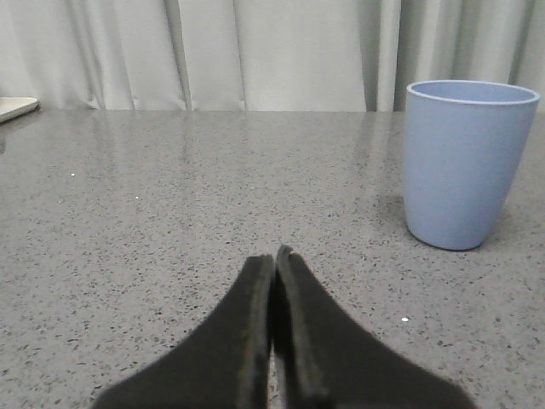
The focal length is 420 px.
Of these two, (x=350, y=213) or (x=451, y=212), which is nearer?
(x=451, y=212)

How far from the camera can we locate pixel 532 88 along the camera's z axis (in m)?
0.682

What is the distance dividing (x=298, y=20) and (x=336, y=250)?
44.4cm

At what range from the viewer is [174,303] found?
24.1cm

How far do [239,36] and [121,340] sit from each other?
53.6cm

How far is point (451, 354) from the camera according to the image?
0.674 ft

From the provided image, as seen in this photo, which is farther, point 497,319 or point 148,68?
point 148,68

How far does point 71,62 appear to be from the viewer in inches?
26.14

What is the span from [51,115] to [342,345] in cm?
69.9

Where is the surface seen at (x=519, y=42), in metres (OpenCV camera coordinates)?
(0.384, -0.224, 0.658)

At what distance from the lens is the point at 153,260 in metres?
0.281

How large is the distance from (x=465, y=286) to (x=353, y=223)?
9.6 centimetres

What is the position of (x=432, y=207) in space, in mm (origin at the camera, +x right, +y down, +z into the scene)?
(107, 15, 281)

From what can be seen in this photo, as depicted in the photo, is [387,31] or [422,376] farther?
[387,31]

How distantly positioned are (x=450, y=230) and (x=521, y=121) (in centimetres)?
8.2

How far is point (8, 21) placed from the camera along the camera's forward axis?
64.6 centimetres

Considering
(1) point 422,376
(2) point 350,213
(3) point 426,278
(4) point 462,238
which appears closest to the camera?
(1) point 422,376

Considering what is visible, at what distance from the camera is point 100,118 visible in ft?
2.092

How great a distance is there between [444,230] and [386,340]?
10.4 cm

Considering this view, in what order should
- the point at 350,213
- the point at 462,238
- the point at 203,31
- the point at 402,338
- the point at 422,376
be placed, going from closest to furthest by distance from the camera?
the point at 422,376 → the point at 402,338 → the point at 462,238 → the point at 350,213 → the point at 203,31

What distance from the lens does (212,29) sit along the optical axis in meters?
0.624

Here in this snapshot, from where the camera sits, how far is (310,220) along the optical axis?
13.17 inches

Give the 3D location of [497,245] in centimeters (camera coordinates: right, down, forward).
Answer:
(15.9, 4.3, 29.8)
